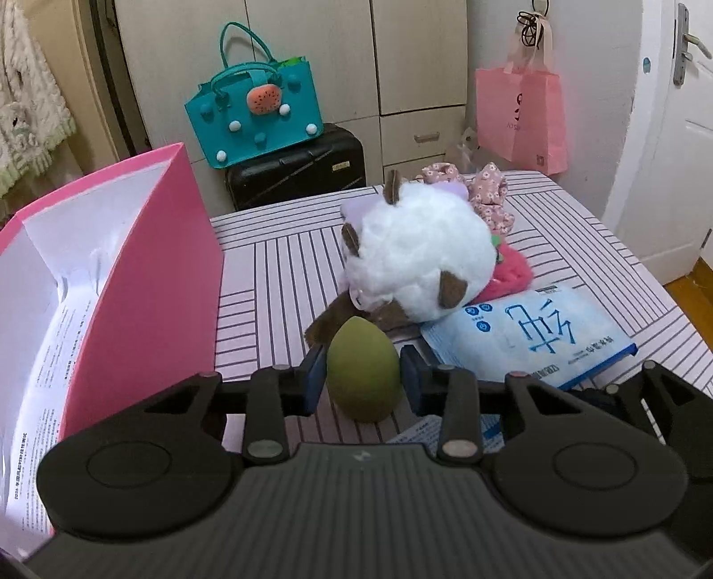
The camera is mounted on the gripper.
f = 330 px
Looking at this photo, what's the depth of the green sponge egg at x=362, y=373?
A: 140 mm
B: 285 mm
A
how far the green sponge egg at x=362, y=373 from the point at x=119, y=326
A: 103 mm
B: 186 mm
A
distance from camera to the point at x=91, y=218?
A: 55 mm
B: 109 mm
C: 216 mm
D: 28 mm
C
